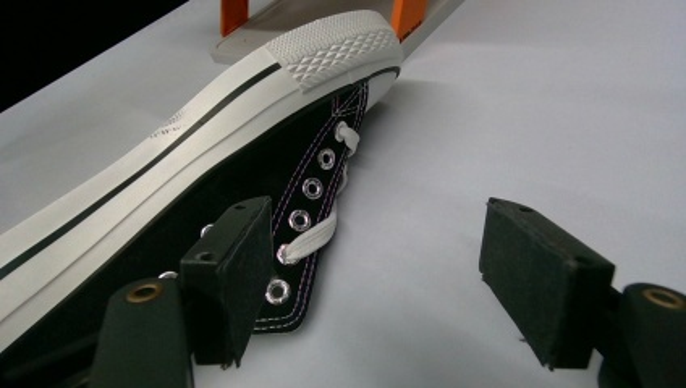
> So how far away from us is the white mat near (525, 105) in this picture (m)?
It's roughly 0.188m from the lens.
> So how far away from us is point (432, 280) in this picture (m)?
It's roughly 0.138m from the lens.
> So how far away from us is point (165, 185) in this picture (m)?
It's roughly 0.131m from the lens.
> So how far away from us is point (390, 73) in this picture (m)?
It's roughly 0.190m from the lens.
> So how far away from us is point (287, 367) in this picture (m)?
It's roughly 0.133m from the lens.
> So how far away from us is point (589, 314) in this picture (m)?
It's roughly 0.065m from the lens.
